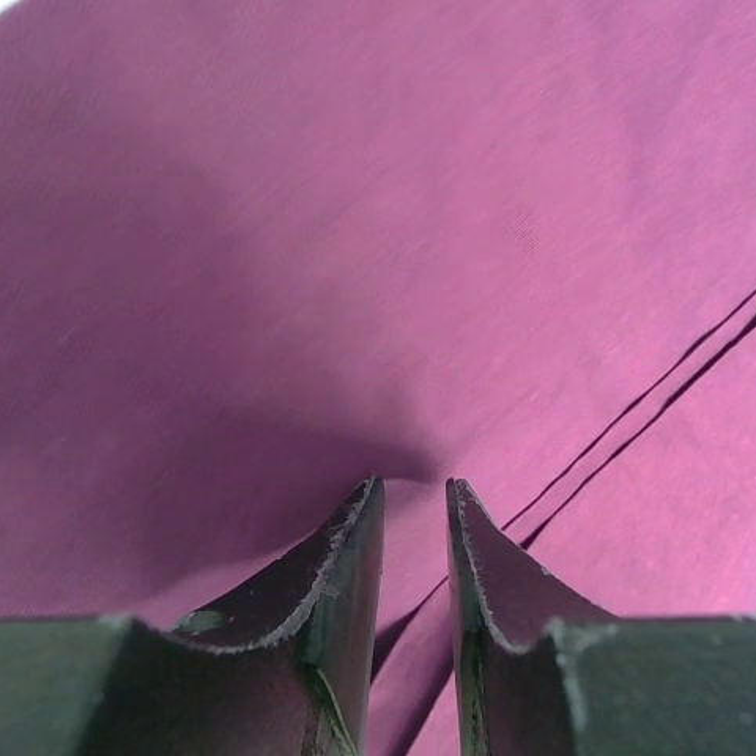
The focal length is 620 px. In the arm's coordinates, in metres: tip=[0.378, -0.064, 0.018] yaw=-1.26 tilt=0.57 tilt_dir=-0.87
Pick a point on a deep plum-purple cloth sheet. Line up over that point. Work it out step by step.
Deep plum-purple cloth sheet: at (591, 259)
Spot straight below the gripper: (401, 465)
Offset right in the image ≈ 0.054 m
Offset up in the image ≈ 0.044 m
Image right, in the arm's axes = (cos(yaw), sin(yaw)) = (cos(-1.26), sin(-1.26)) = (0.306, -0.952)
Image up, in the arm's axes = (-sin(yaw), cos(yaw)) = (0.952, 0.306)
Move = offset right × image right + offset up × image up = 0.054 × (0.306, -0.952) + 0.044 × (0.952, 0.306) = (0.058, -0.038) m
Target = tip + move = (0.378, -0.064) + (0.058, -0.038) = (0.436, -0.102) m
Length of the move = √(0.058² + (-0.038)²) = 0.069 m
Lined up before moving (within 0.02 m)? 0.069 ≥ 0.02, so no
